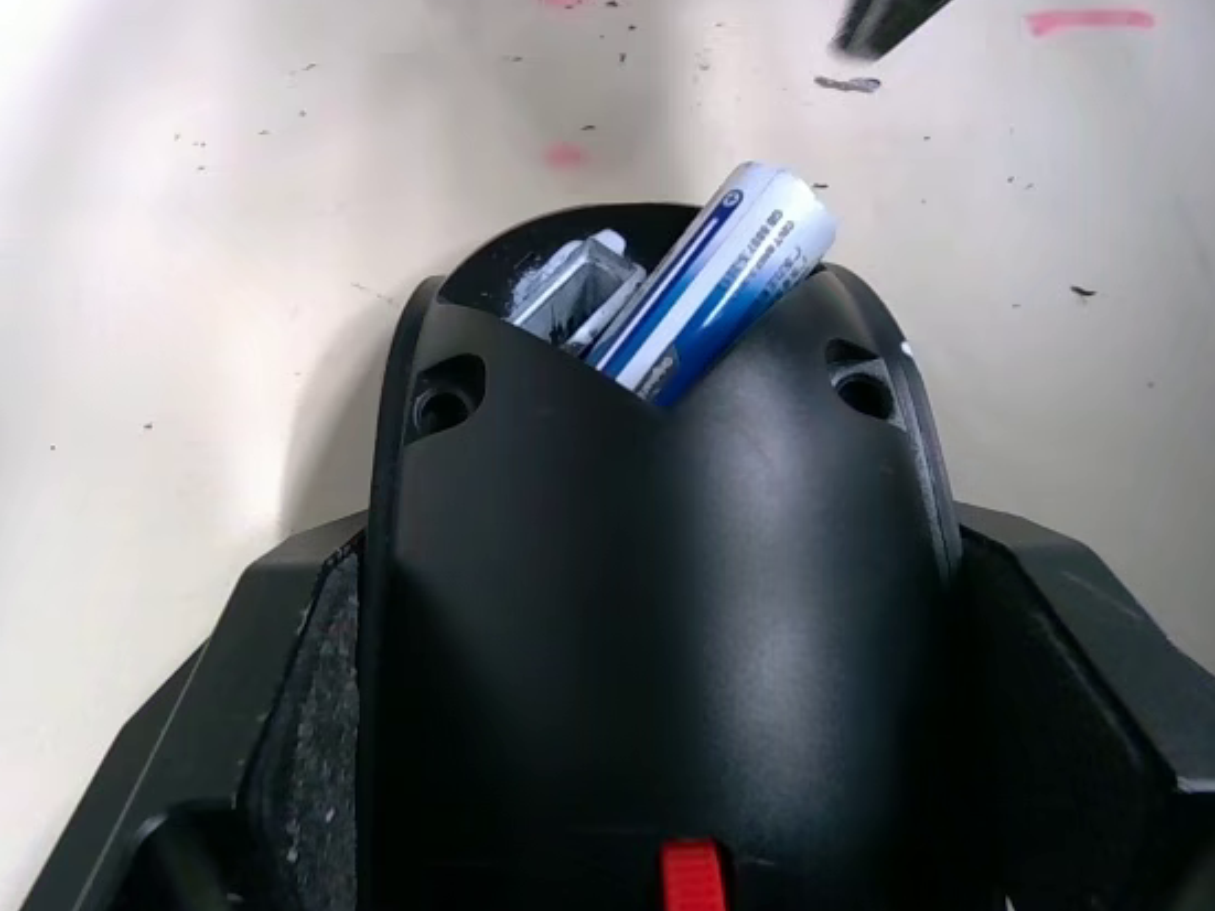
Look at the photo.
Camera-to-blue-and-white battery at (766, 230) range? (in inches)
3.7
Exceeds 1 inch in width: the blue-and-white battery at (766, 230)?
No.
